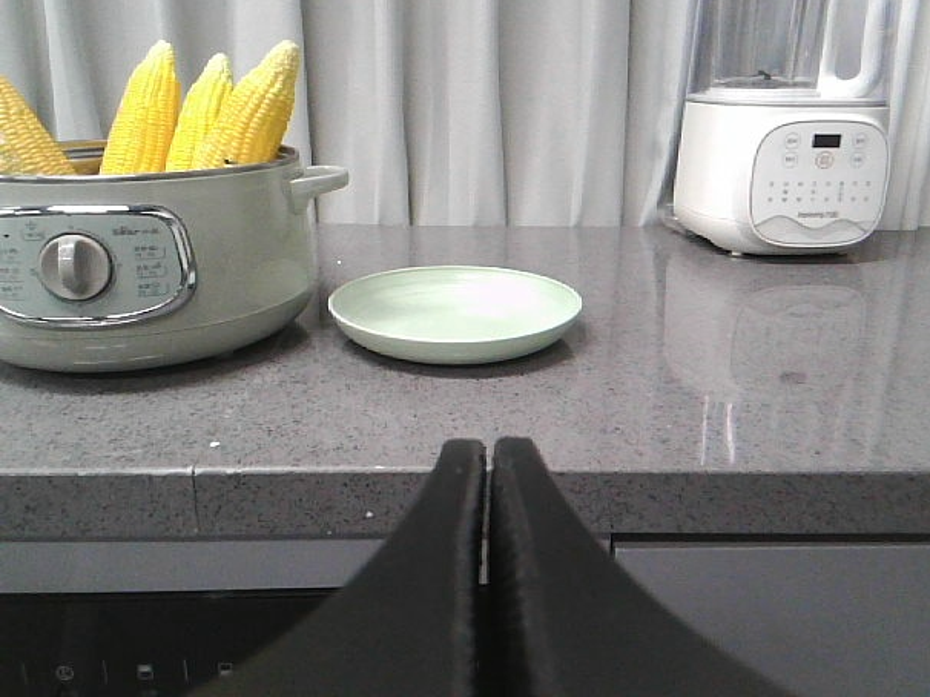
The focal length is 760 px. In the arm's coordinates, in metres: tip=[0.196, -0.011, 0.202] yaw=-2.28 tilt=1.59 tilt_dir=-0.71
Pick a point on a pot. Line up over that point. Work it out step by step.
Pot: pixel (161, 267)
Going straight down, the gripper lands at: (492, 494)
Error right in the picture ≈ -0.194 m
Error up in the picture ≈ 0.341 m
Picture right, in the arm's axes = (cos(yaw), sin(yaw)) = (cos(-2.28), sin(-2.28)) = (-0.651, -0.759)
Picture up, in the arm's axes = (-sin(yaw), cos(yaw)) = (0.759, -0.651)
Move = error right × picture right + error up × picture up = -0.194 × (-0.651, -0.759) + 0.341 × (0.759, -0.651) = (0.385, -0.075) m
New position = tip + move = (0.196, -0.011) + (0.385, -0.075) = (0.581, -0.086) m
Distance to move = √(0.385² + (-0.075)²) = 0.392 m
Already lined up (within 0.02 m)? 0.392 ≥ 0.02, so no
